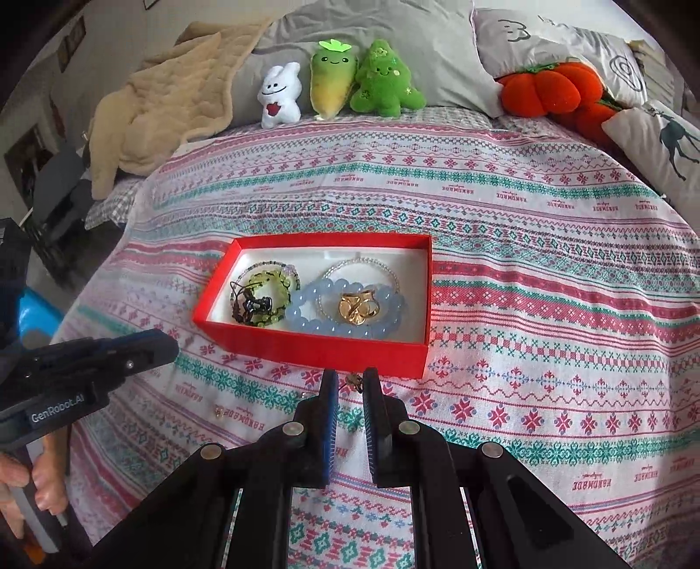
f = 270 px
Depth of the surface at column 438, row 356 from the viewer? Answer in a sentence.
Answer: The distance between the lens and the surface at column 438, row 356 is 196 millimeters.
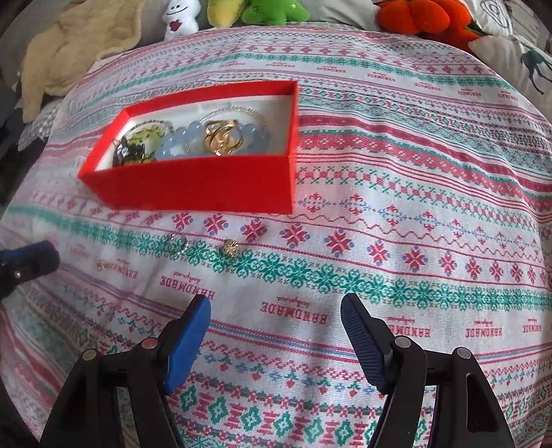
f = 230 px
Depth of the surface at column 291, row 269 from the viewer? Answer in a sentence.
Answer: The distance between the lens and the surface at column 291, row 269 is 140 millimeters.
